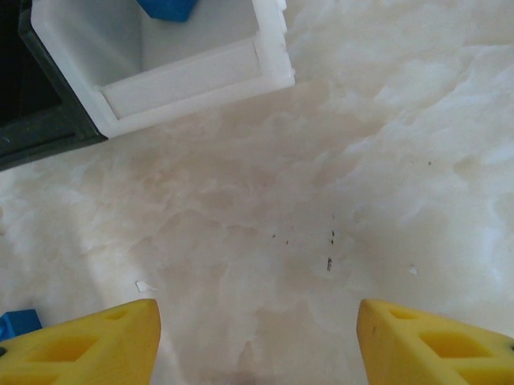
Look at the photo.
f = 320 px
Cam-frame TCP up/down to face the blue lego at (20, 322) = Down.
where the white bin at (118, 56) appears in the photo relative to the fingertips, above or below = Above.
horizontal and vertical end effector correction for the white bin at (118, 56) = Left: 9.1 cm, up: 6.5 cm.
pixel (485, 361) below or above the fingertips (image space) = Below.
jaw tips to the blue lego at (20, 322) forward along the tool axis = 7.8 cm.
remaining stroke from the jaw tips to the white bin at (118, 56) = 15.7 cm.
